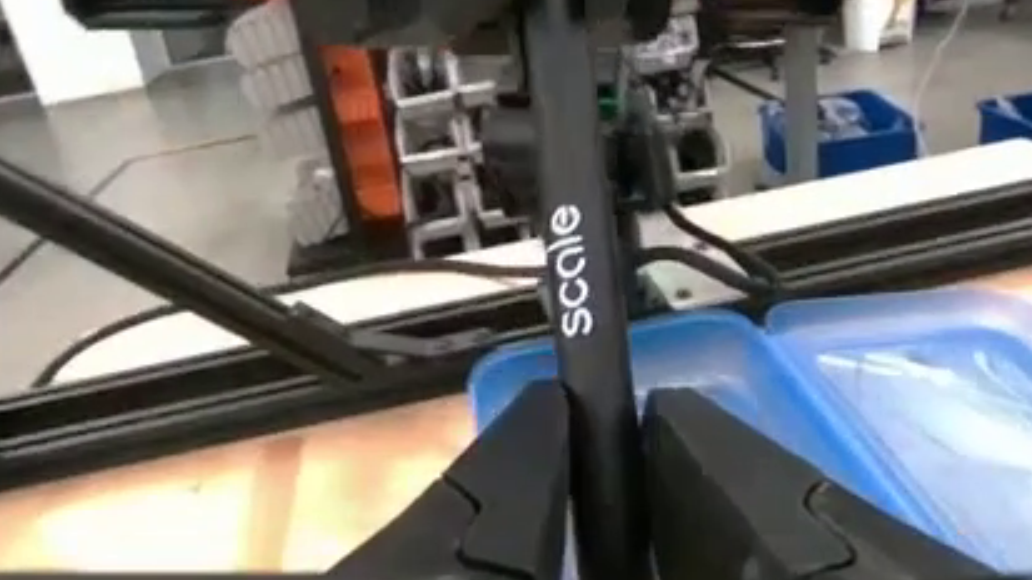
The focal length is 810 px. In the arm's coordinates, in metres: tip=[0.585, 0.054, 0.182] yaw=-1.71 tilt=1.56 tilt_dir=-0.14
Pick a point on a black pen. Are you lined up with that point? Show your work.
Black pen: pixel (568, 278)
Spot straight below the gripper: (601, 407)
Error right in the picture ≈ -0.001 m
Error up in the picture ≈ 0.000 m
Picture right, in the arm's axes = (cos(yaw), sin(yaw)) = (cos(-1.71), sin(-1.71)) = (-0.139, -0.990)
Picture up, in the arm's axes = (-sin(yaw), cos(yaw)) = (0.990, -0.139)
Move = error right · picture right + error up · picture up = -0.001 · (-0.139, -0.990) + 0.000 · (0.990, -0.139) = (0.000, 0.001) m
Target = tip + move = (0.585, 0.054) + (0.000, 0.001) = (0.585, 0.055) m
Length of the move = √(0.000² + 0.001²) = 0.001 m
Lined up (within 0.02 m)? 0.001 < 0.02, so yes
